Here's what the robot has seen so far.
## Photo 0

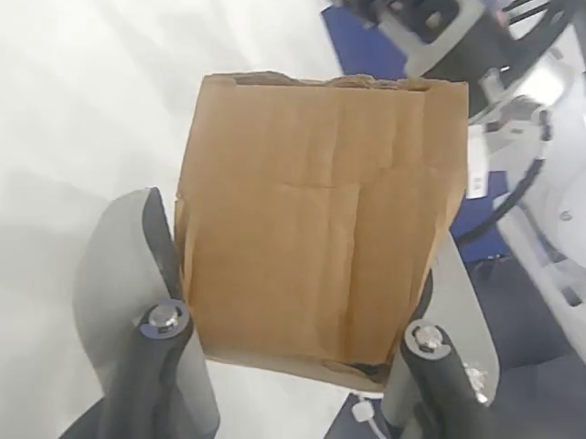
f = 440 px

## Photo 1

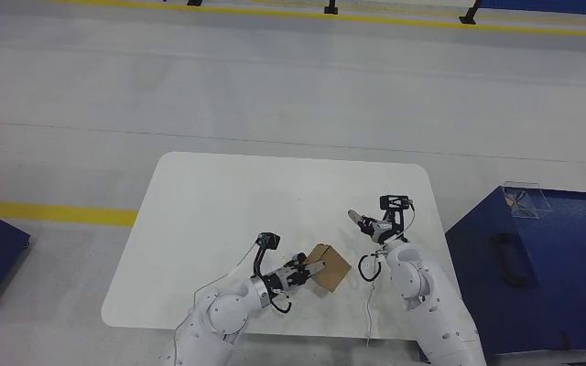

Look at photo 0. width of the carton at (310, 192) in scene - 6.9 centimetres
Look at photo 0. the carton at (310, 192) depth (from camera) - 11.3 centimetres
